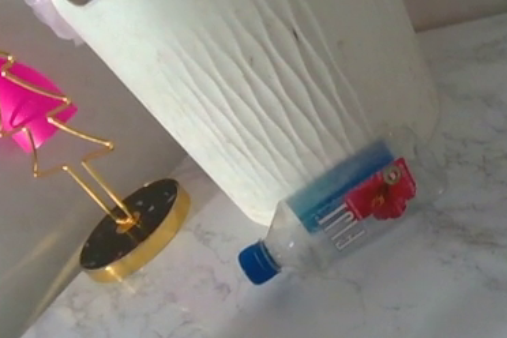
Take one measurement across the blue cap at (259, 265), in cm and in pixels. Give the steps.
Physical size ≈ 2.9 cm
Edges: (248, 248), (269, 280)
Size in pixels = √((269 − 248)² + (280 − 248)²) = 38 px
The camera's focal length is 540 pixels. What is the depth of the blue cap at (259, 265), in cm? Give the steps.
Distance = focal length × physical size / size in pixels = 540 × 2.9 / 38 = 41.2 cm
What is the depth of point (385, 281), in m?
0.37
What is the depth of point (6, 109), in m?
0.62
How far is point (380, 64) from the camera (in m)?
0.40
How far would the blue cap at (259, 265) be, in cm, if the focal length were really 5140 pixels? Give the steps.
Distance = focal length × physical size / size in pixels = 5140 × 2.9 / 38 = 392.3 cm
